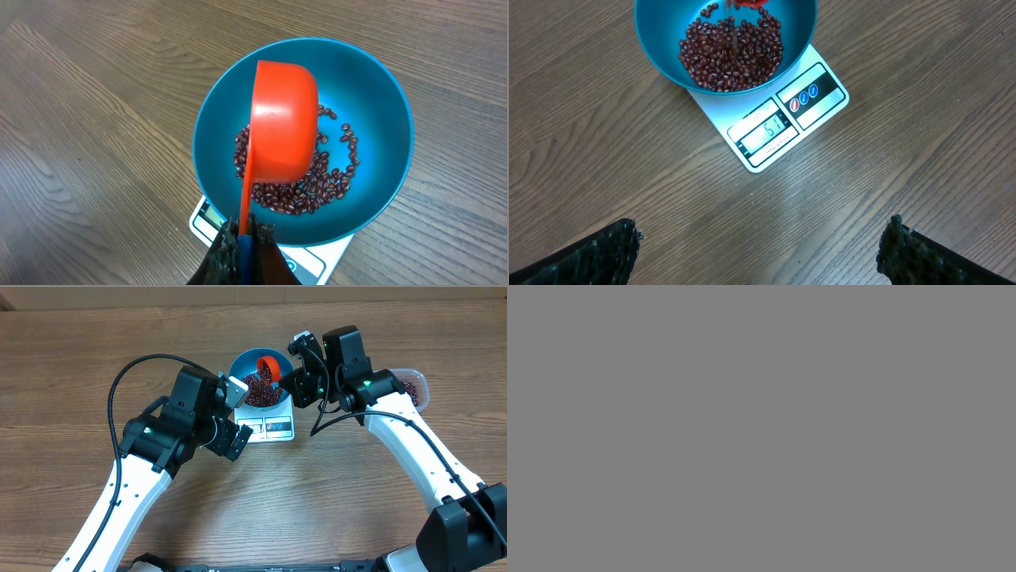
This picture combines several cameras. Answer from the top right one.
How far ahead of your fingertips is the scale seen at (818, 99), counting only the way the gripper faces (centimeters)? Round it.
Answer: 23 cm
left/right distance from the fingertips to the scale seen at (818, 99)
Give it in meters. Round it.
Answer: 0.07 m right
